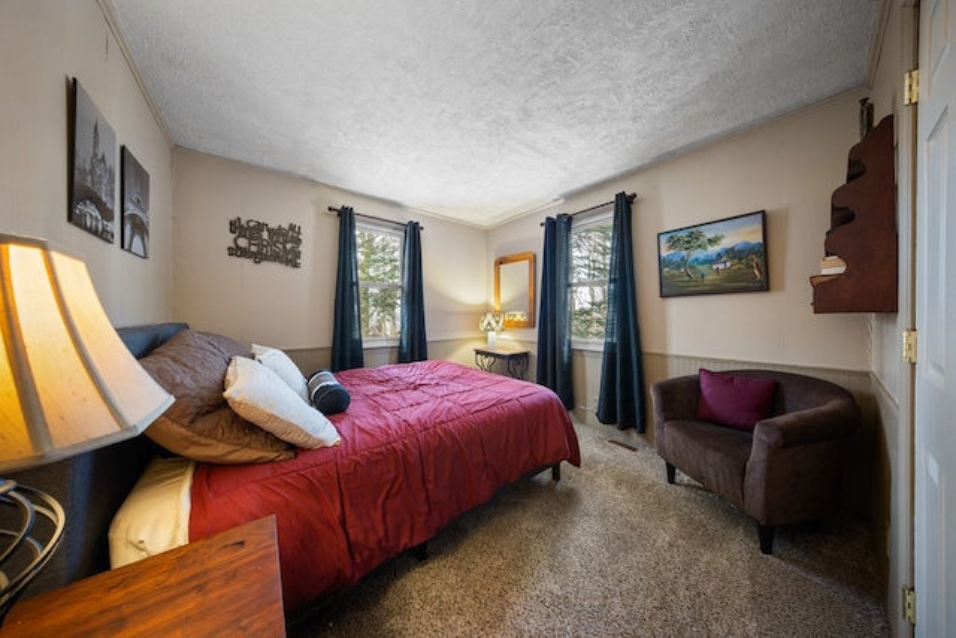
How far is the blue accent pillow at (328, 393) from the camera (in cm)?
172.1
